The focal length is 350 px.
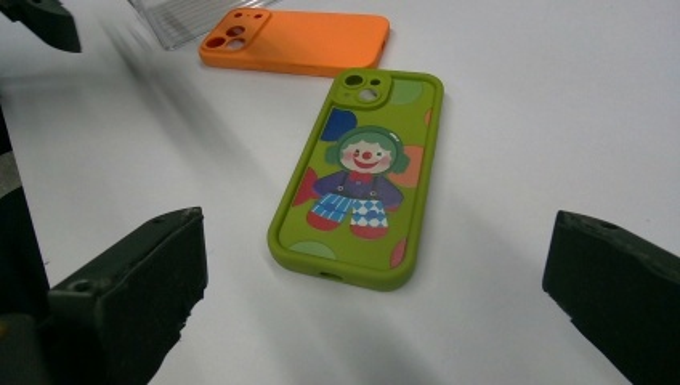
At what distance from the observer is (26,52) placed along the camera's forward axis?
0.353 meters

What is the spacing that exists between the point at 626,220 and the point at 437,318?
108 millimetres

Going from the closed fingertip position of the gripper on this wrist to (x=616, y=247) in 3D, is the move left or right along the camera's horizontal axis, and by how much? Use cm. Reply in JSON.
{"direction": "right", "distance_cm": 5.0}

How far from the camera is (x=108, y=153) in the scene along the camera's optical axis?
0.248 metres

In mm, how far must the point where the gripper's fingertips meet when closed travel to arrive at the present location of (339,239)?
62

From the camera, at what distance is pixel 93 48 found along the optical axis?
1.111 ft

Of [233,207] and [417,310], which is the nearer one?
[417,310]

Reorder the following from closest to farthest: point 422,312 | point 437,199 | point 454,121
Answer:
point 422,312, point 437,199, point 454,121

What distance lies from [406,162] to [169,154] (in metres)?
0.161

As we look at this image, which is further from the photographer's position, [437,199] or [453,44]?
[453,44]

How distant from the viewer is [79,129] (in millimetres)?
269

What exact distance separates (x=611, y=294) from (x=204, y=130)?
9.53 inches

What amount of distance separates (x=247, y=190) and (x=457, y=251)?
0.410ft

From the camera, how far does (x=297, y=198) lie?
0.191m

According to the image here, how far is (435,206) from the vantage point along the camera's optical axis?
0.189 metres

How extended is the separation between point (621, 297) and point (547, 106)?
18.1 cm

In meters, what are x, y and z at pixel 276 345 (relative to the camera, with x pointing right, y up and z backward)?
(-0.029, -0.070, -0.159)

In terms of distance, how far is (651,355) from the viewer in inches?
2.64

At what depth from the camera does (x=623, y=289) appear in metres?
0.072

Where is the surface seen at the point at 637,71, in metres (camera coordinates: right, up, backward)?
(0.196, 0.080, -0.226)

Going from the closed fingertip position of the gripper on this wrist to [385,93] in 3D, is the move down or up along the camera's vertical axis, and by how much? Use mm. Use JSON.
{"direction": "up", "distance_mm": 73}

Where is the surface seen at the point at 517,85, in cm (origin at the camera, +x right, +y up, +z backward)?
(12.0, 7.3, -23.3)

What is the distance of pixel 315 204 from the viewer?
0.187 m

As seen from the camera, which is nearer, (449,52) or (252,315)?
(252,315)

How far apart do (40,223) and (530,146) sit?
0.305m

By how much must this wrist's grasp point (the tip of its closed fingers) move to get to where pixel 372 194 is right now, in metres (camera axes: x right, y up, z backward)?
(0.009, 0.008, -0.072)

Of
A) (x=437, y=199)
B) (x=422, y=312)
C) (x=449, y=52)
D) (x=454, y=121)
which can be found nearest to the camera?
(x=422, y=312)
